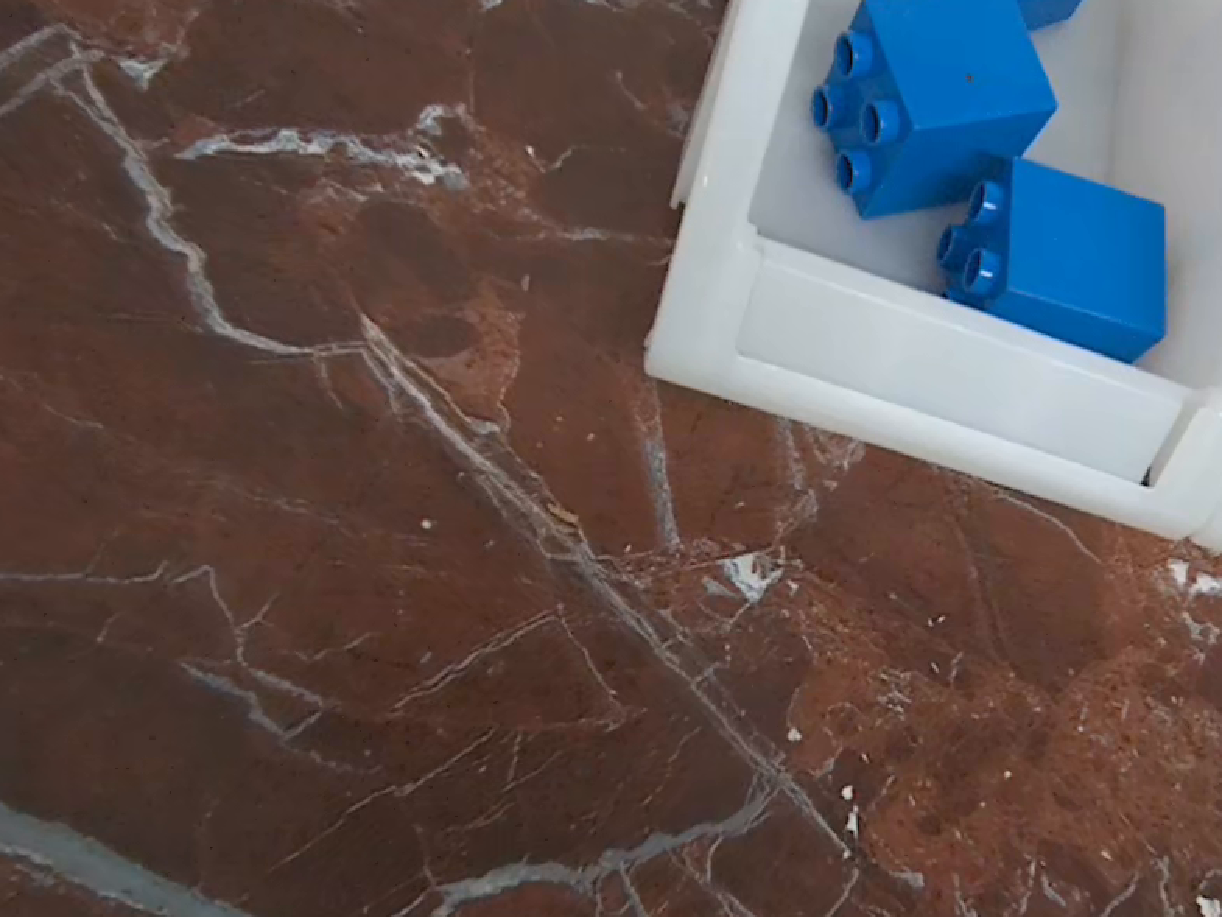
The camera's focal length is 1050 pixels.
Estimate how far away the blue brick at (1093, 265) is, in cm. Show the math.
Physical size: about 4.6 cm
Opposite edges: (963, 223), (1167, 290)
Size in the image = sqrt((1167 - 963)^2 + (290 - 223)^2) = 215 px
Distance from the camera = focal length * physical size / size in the image = 1050 * 4.6 / 215 = 22.5 cm
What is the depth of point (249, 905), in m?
0.18
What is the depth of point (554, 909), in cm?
19.5
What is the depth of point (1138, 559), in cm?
25.3
